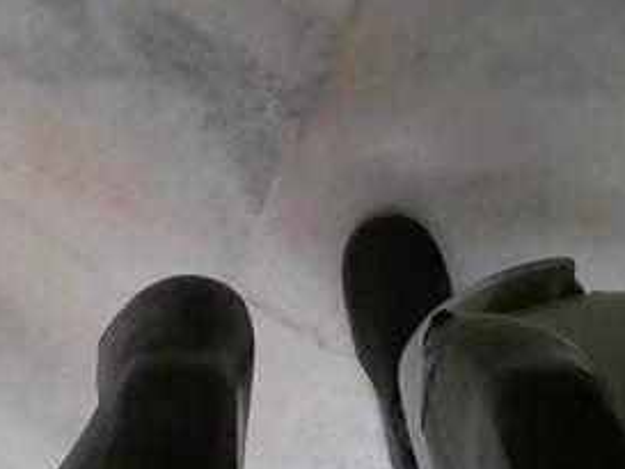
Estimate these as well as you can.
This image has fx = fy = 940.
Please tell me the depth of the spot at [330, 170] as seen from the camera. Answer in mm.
The spot at [330, 170] sits about 607 mm away.
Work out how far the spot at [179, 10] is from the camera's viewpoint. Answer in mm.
It's 593 mm away.
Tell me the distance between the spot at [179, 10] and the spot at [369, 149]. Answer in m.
About 0.151 m, straight-line.
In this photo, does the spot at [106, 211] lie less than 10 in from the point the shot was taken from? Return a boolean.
false
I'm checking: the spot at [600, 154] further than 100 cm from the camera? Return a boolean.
false
